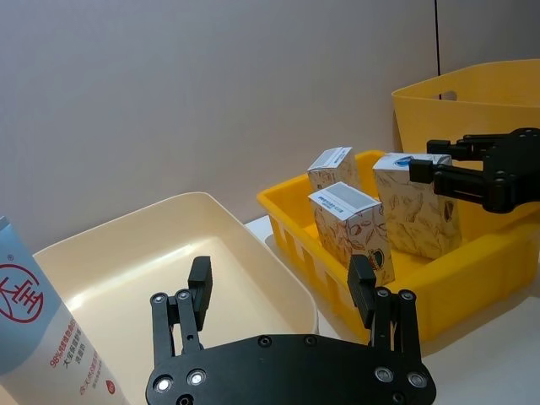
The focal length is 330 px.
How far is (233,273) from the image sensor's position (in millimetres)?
396

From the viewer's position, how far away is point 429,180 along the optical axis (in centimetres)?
26.5

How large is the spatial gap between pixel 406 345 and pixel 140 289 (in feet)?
1.176

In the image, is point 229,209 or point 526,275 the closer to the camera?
point 526,275

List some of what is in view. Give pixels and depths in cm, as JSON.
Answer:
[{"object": "pale blue tube", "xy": [43, 337], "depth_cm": 19.5}]

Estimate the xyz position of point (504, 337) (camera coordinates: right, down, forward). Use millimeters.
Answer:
(174, 99, 242)

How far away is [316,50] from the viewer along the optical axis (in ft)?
1.545

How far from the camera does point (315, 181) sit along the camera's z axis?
1.183ft

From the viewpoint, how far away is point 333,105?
1.669 feet

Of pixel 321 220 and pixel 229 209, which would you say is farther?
pixel 229 209

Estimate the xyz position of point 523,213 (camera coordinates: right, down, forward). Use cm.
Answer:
(20.7, 0.8, 26.7)

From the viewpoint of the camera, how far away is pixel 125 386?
0.292m

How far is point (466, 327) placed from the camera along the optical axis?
257mm

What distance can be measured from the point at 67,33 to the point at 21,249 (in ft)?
0.890

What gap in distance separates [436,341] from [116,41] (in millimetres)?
442

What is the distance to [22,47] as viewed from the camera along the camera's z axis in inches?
13.86

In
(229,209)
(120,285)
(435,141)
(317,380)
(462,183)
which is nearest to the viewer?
(317,380)

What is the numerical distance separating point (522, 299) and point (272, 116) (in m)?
0.356
